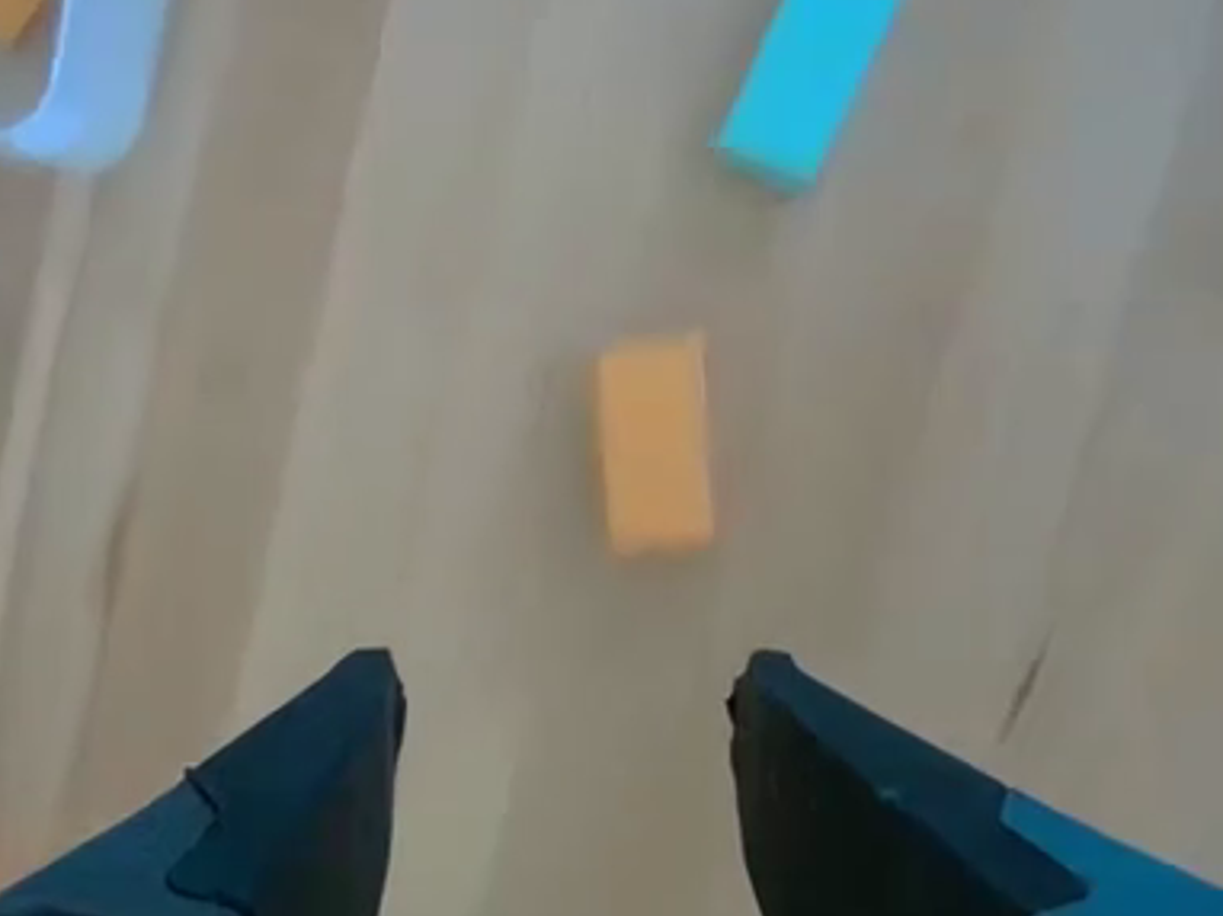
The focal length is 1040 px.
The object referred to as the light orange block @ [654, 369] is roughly 6.3 centimetres long.
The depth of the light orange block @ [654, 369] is 31.1 centimetres.
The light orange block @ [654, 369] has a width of 3.1 centimetres.
